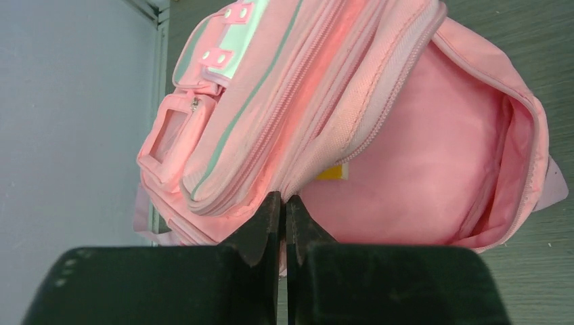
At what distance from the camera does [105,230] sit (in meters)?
0.47

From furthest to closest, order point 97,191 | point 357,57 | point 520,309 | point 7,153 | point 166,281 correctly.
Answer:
point 97,191, point 7,153, point 520,309, point 357,57, point 166,281

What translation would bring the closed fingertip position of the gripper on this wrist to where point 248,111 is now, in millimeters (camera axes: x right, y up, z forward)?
(-16, 45, 1)

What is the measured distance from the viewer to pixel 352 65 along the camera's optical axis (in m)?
0.12

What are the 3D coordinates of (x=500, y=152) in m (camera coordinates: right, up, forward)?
(0.202, 0.010, 0.273)

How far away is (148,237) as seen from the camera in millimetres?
478

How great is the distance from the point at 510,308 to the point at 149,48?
0.73 meters

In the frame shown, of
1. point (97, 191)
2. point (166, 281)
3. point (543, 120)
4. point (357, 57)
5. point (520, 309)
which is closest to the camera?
point (166, 281)

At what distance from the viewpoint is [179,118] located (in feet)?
1.19

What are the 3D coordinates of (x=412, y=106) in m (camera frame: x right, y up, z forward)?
(0.135, 0.061, 0.313)

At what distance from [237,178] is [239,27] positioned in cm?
23.7

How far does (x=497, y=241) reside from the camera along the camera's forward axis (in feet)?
0.79

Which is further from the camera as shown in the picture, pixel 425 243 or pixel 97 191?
pixel 97 191

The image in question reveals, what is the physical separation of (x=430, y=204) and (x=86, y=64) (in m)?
0.56

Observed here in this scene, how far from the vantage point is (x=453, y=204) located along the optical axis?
0.28 m

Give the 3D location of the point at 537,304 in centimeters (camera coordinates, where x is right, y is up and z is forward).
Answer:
(23.2, -13.1, 26.7)

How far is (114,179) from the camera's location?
50.2 cm

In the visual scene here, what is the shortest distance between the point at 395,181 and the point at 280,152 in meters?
0.20

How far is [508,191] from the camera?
25.4 centimetres

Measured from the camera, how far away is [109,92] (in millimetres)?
520

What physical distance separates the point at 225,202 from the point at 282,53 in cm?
8.3

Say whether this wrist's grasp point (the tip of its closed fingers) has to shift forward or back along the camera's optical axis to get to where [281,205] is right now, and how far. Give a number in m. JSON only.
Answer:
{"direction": "back", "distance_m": 0.027}

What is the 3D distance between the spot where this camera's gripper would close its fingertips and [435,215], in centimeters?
20.1

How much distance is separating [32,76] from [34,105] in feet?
0.14

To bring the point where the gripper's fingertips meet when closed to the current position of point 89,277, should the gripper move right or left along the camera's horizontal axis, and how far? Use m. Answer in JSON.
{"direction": "left", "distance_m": 0.019}

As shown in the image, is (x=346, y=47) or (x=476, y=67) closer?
(x=346, y=47)
